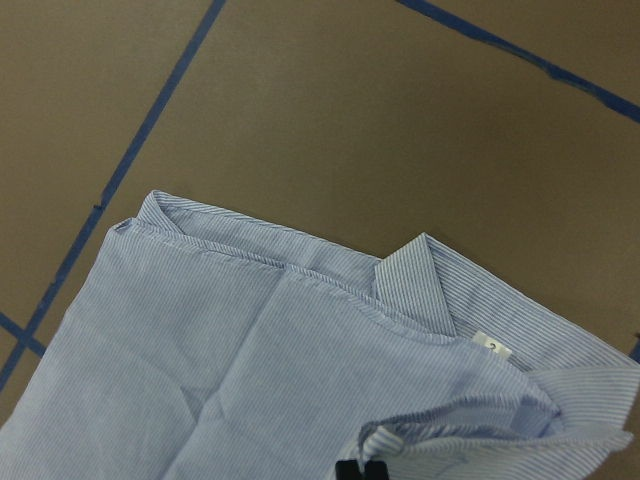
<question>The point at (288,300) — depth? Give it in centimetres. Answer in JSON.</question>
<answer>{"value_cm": 34.4}</answer>
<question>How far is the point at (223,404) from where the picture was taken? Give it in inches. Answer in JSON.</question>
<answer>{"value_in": 13.7}</answer>
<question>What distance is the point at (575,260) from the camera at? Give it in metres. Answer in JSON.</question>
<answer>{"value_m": 0.312}</answer>
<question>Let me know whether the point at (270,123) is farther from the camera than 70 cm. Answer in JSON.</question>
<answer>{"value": false}</answer>
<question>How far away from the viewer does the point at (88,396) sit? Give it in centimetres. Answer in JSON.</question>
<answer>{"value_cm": 36.8}</answer>
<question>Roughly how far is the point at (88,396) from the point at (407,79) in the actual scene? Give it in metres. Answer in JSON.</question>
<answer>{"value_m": 0.350}</answer>
